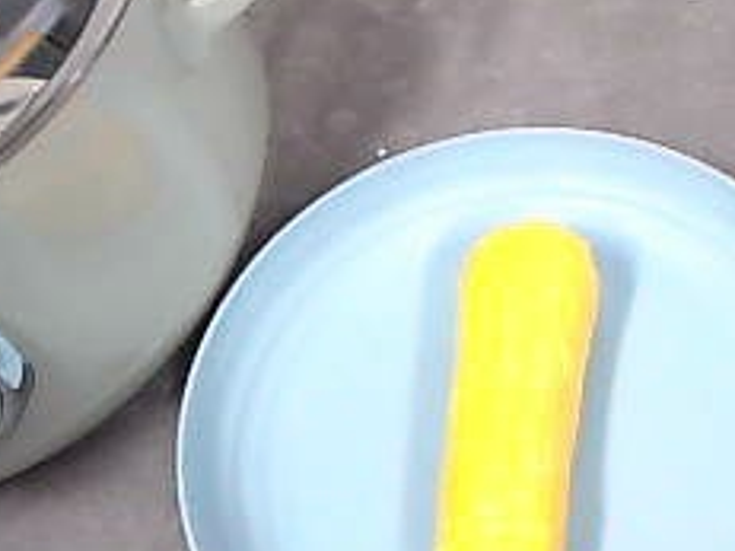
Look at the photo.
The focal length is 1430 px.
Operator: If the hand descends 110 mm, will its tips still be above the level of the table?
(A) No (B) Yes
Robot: B
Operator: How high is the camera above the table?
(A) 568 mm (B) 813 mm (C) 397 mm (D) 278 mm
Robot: C
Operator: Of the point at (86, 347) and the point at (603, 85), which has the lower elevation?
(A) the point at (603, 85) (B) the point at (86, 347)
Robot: A
